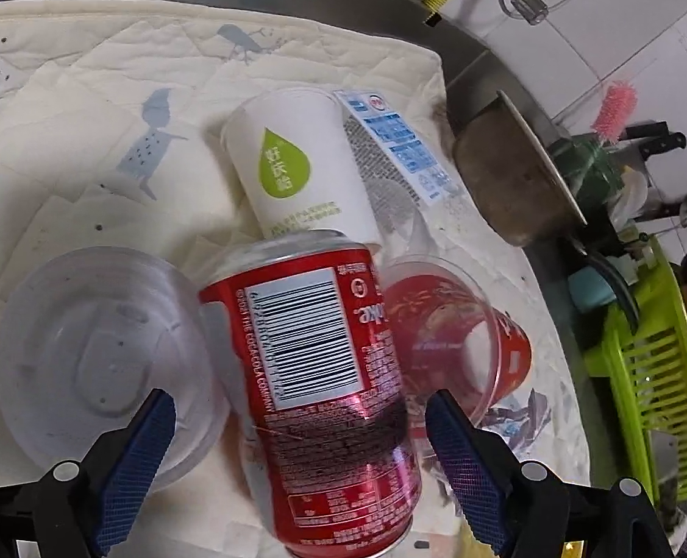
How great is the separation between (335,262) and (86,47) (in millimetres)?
196

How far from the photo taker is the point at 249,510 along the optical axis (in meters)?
0.13

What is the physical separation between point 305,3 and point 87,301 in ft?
0.86

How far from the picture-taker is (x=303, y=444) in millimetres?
99

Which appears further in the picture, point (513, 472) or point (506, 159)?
point (506, 159)

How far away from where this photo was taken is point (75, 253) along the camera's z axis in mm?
122

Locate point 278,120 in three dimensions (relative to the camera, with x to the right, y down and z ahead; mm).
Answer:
(-28, -73, 161)

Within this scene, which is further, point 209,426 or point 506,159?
point 506,159

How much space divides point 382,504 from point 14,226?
185 millimetres

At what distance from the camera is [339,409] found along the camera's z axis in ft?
0.33

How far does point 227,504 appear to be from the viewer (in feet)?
0.43

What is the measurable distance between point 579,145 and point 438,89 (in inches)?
9.55

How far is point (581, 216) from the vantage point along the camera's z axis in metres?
0.35

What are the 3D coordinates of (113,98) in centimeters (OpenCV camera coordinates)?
(-13.3, -11.1, 17.5)

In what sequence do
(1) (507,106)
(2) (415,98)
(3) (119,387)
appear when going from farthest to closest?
(2) (415,98)
(1) (507,106)
(3) (119,387)

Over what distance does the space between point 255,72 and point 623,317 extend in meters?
0.55

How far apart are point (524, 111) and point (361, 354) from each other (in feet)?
1.74

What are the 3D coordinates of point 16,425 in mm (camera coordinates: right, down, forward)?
(-110, 50, 84)

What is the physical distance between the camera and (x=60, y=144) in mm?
145

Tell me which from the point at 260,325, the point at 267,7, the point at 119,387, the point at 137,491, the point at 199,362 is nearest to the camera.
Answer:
the point at 137,491

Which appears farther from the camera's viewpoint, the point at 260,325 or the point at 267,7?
the point at 267,7

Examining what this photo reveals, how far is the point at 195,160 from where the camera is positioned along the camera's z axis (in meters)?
0.20

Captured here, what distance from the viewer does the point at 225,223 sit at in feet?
0.62
